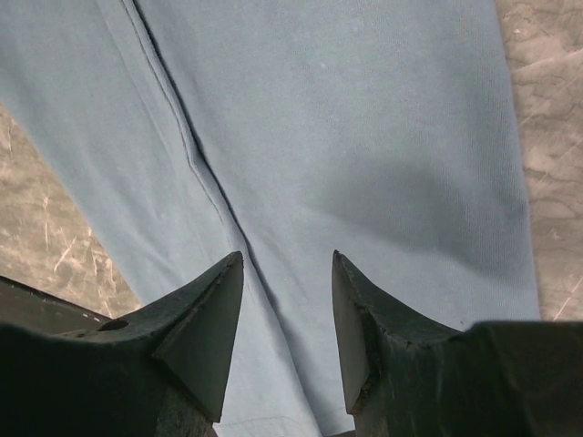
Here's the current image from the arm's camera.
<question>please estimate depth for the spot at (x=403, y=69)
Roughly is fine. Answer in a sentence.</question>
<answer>It's 15 cm away.</answer>
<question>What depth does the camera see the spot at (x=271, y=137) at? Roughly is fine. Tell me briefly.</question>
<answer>Approximately 18 cm.</answer>
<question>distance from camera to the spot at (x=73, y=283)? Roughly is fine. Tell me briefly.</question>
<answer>About 28 cm.</answer>
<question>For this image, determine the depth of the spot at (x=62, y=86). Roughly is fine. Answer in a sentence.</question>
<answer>The camera is 20 cm from the spot at (x=62, y=86).</answer>
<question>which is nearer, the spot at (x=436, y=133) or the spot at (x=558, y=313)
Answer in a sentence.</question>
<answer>The spot at (x=436, y=133) is in front.</answer>
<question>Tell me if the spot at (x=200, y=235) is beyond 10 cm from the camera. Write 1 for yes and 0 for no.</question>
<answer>1</answer>
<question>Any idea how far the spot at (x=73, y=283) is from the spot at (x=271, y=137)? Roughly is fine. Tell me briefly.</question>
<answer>Roughly 22 cm in a straight line.</answer>
